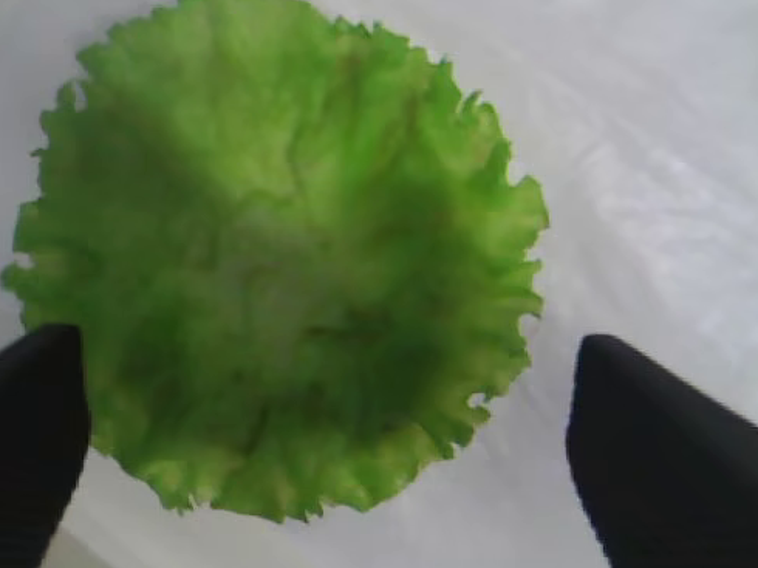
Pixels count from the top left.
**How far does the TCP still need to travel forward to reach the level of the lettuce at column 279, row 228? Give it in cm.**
approx. 4.7 centimetres

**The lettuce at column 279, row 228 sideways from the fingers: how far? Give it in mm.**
13 millimetres left

